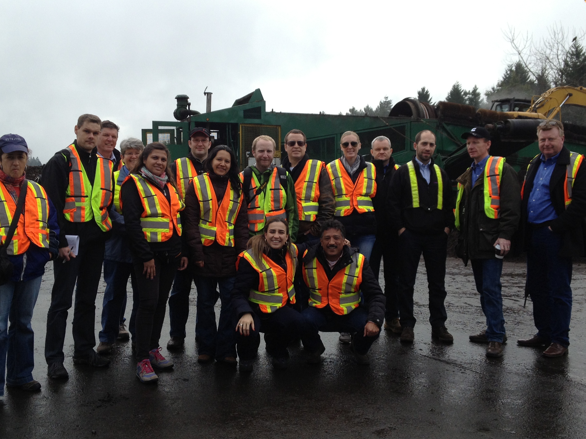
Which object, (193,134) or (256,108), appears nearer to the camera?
(193,134)

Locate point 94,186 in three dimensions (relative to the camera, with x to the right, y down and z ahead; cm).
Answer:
(-159, -26, 447)

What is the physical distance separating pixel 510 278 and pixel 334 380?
5992 mm

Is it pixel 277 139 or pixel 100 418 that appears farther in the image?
pixel 277 139

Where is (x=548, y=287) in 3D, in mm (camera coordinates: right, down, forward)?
(2360, 631, 5309)

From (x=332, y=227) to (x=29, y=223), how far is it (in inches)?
90.3

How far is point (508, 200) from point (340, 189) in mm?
1544

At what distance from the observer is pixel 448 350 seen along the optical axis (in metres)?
5.15

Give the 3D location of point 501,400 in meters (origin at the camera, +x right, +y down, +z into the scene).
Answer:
(1.44, 1.25, 3.97)

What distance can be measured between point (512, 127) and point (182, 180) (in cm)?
1033

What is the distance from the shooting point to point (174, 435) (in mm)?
3327

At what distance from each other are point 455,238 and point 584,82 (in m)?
31.3

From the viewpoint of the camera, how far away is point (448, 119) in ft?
49.9

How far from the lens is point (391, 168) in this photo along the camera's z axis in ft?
19.6

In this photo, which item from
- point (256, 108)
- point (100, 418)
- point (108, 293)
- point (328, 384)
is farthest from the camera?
point (256, 108)

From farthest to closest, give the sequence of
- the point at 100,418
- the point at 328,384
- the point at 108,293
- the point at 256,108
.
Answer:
the point at 256,108 → the point at 108,293 → the point at 328,384 → the point at 100,418

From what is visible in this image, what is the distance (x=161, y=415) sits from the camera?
361cm

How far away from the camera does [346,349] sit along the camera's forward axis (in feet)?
17.0

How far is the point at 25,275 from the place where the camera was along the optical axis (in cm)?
385

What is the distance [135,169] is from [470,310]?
4.38 meters

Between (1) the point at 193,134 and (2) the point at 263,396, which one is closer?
(2) the point at 263,396

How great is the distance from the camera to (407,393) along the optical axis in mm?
4075

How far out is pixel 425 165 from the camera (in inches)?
221
